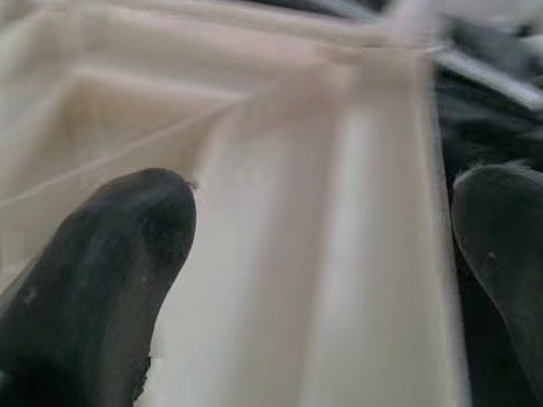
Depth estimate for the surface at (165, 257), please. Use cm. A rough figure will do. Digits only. 9
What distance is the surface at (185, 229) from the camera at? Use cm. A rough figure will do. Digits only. 10
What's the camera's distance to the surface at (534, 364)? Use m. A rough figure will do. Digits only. 0.08
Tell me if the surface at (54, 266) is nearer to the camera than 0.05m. no
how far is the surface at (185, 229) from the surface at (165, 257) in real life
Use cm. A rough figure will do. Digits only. 1
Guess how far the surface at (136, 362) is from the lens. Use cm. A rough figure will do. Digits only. 8
